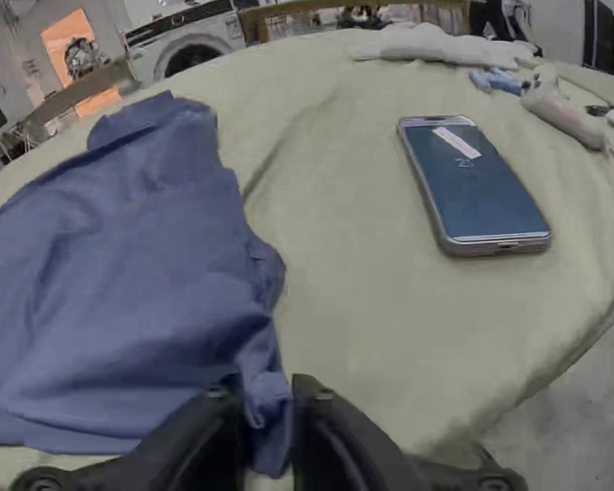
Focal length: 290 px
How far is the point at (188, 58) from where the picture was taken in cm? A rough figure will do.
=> 123 cm.
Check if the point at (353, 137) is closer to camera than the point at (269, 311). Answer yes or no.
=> No.
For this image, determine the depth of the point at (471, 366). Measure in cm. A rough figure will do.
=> 11 cm.
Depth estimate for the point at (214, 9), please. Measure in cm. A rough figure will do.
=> 109 cm.
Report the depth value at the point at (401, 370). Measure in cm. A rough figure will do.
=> 11 cm.
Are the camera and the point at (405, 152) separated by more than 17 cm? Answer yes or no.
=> Yes.
